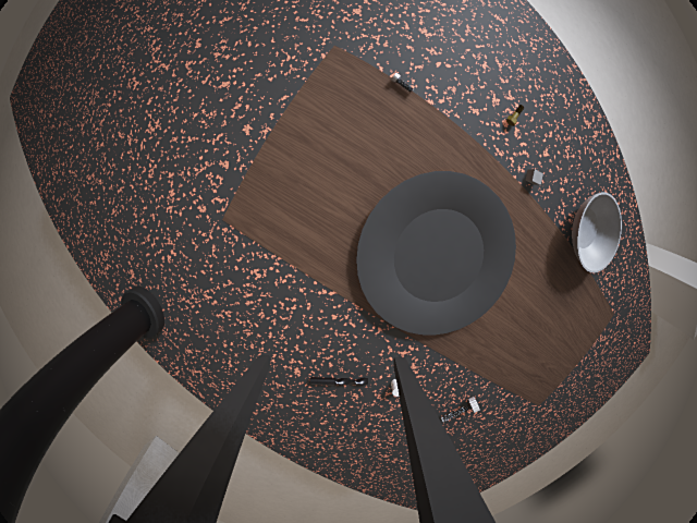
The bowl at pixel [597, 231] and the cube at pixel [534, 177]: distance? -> 0.183 m
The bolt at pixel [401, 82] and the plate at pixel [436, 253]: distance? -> 0.211 m
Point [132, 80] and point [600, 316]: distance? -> 0.929 m
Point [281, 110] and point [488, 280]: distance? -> 0.338 m
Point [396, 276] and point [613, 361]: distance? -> 0.655 m
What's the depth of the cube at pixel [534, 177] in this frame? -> 0.276 m
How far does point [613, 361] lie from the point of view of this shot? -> 0.400 m
